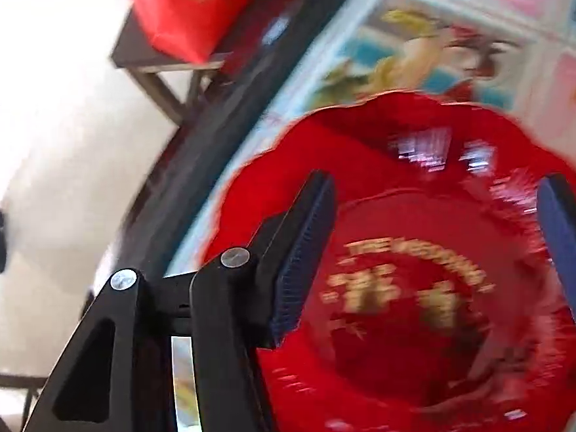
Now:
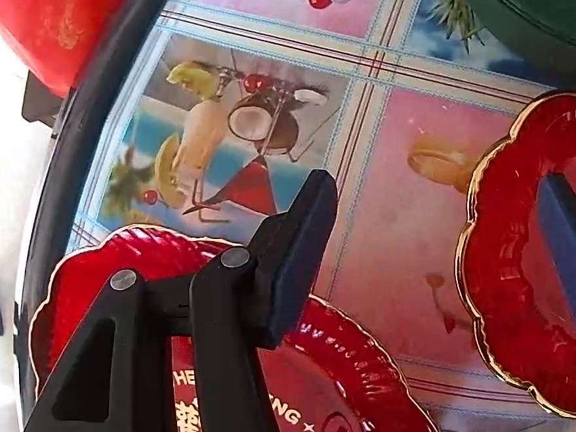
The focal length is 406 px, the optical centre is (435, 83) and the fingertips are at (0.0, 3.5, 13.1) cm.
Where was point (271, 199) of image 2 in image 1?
[485, 106]
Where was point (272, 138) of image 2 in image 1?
[478, 69]
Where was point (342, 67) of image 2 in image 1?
[526, 34]
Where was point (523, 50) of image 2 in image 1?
out of view
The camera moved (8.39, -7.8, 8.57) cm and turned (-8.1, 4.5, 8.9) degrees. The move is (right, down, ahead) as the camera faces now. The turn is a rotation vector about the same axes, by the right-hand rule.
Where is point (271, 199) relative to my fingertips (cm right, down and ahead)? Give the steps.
Same point in image 1: (485, 106)
Lens distortion: too large to triangulate
Estimated depth ≈ 17.5 cm
Right of the camera ≈ -7.8 cm
Down from the camera ≈ 5.5 cm
From the fingertips = (right, down, depth) - fingertips = (-7.8, 5.5, 17.5) - (0.0, 3.5, 13.1) = (-7.8, 2.0, 4.4) cm
Would the fingertips close on that exact spot? no
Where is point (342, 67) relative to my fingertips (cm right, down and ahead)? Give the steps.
Same point in image 1: (526, 34)
Lens distortion: small
Corrected for the turn = (526, 34) rotated by (8.1, -4.5, -8.9) degrees = (482, -36)
Disparity in x = 482 - 342 = 140 px
Pixels from centre = 482 - 435 = 47 px
Depth = (focal length * move right - pixels from centre * move ahead) / disparity = (406 * 8.39 - 47 * 8.57) / 140 = (3406.34 - 402.79) / 140 = 3003.55 / 140 = 21.5 cm
Right of the camera = (x - centre x) * depth / focal length = (342 - 435) * 21.5 / 406 = -4.9 cm
Down from the camera = (y - centre y) * depth / focal length = (67 - 83) * 21.5 / 406 = -0.8 cm
From the fingertips = (right, down, depth) - fingertips = (-4.9, -0.8, 21.5) - (0.0, 3.5, 13.1) = (-4.9, -4.3, 8.4) cm
Would the fingertips close on that exact spot? no
